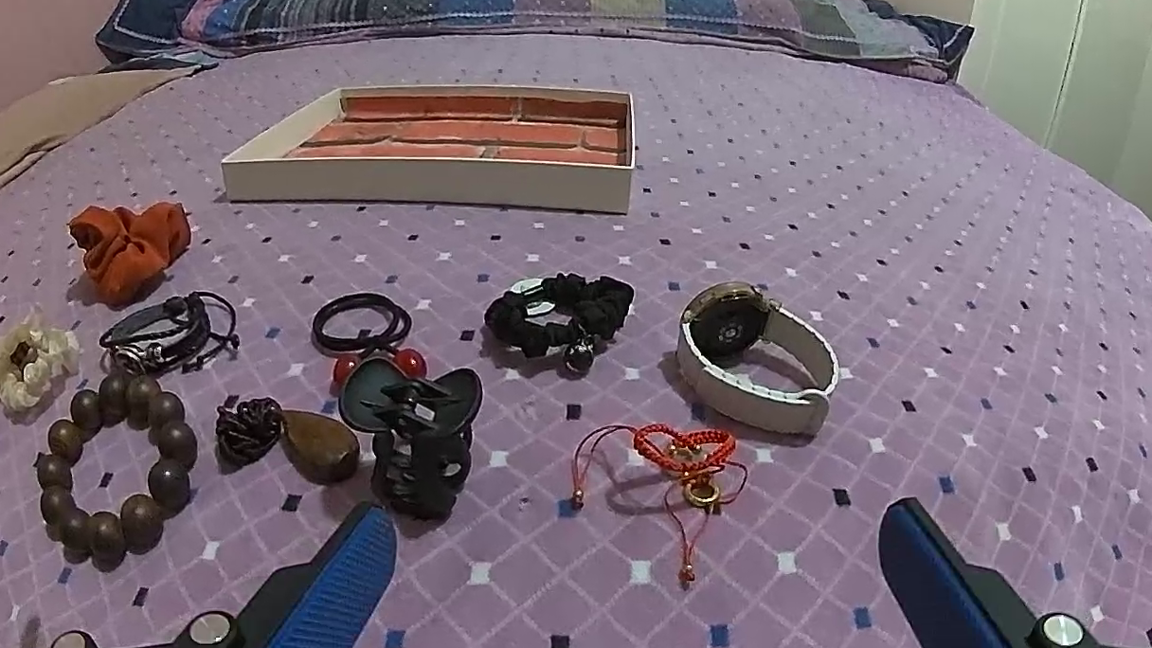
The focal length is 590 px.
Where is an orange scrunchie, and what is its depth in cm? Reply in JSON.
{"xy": [161, 242], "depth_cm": 27.8}
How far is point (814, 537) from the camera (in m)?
0.204
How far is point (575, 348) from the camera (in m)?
0.258
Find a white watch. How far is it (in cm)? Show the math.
Location: (725, 318)
Edges: (681, 317), (829, 402)
Span in the image = sqrt((829 - 681)^2 + (402 - 317)^2) = 171 px
Real span: about 7.7 cm
Distance from the camera = focal length * real span / span in the image = 590 * 7.7 / 171 = 26.6 cm
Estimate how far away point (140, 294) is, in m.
0.272
